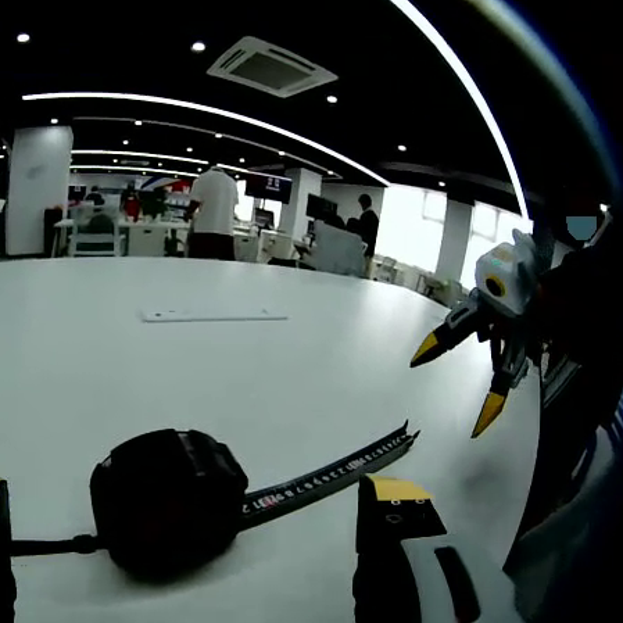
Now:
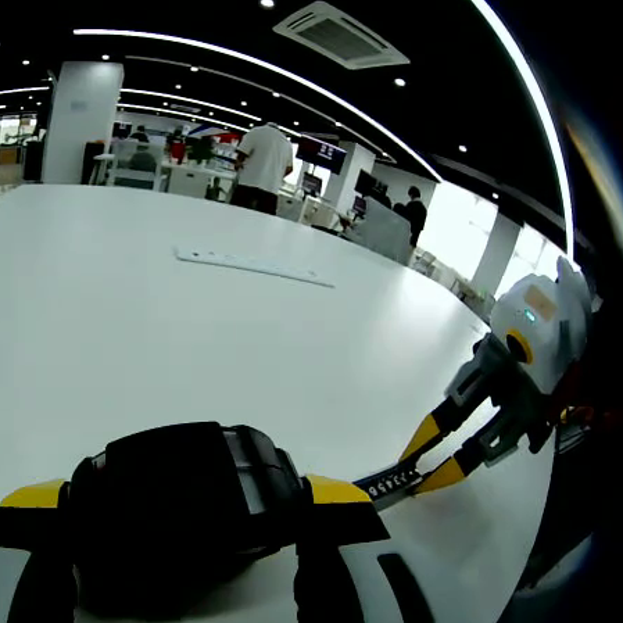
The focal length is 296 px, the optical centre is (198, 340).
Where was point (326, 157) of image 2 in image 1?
[274, 189]
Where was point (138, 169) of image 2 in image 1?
[97, 233]
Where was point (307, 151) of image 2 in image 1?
[255, 187]
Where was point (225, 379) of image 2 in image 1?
[198, 416]
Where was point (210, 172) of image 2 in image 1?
[166, 225]
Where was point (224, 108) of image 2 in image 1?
[171, 157]
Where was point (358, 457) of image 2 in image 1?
[321, 458]
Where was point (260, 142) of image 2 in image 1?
[209, 187]
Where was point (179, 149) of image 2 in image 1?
[134, 205]
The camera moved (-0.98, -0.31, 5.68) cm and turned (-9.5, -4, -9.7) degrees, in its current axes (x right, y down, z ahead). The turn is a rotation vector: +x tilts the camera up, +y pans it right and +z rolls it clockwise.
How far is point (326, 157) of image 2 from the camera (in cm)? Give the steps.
Same point in image 1: (274, 189)
Lens distortion: too large to triangulate
Depth ≈ 299.7 cm
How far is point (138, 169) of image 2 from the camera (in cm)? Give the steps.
Same point in image 1: (97, 233)
Lens distortion: too large to triangulate
Depth ≈ 260.5 cm
